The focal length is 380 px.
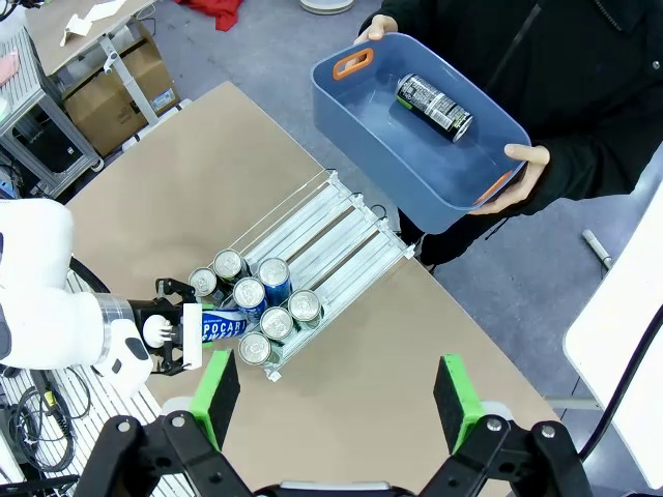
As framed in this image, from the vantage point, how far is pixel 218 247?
0.767 m

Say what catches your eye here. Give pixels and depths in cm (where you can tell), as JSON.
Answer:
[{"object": "blue bin", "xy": [413, 159]}, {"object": "dispenser", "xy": [342, 232], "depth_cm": 76.7}]

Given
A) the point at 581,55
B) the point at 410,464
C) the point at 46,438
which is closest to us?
the point at 581,55

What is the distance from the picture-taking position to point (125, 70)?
143.6cm

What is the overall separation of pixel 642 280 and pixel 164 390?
1.188m

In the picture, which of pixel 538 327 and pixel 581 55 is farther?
pixel 538 327

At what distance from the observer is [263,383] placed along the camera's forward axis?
0.681 metres

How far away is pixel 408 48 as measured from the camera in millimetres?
501

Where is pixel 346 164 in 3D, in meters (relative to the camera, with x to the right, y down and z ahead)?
(0.085, -0.484, 1.857)

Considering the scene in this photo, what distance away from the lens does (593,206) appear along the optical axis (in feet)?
5.933

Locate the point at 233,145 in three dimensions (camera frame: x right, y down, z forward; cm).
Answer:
(-23.1, -27.2, 84.6)

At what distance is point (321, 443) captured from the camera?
2.117ft

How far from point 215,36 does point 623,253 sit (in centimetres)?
257.2

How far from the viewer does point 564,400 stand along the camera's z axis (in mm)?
980

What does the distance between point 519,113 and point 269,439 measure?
0.739 meters

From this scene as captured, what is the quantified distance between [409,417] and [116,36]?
7.868 feet

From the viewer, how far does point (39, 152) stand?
1.581 meters

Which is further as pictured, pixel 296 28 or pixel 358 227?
pixel 296 28
